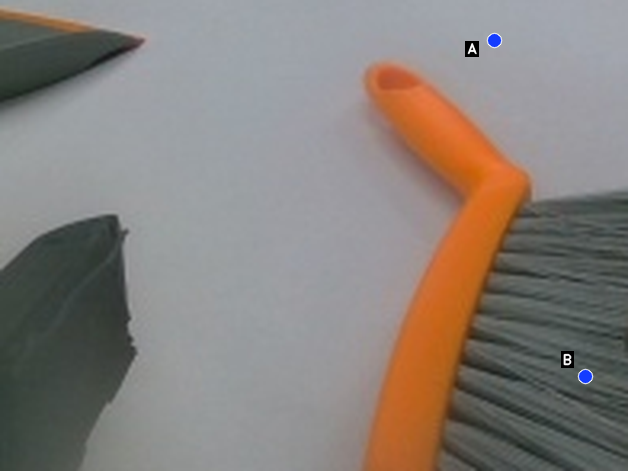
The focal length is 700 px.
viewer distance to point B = 0.16m
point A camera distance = 0.33m
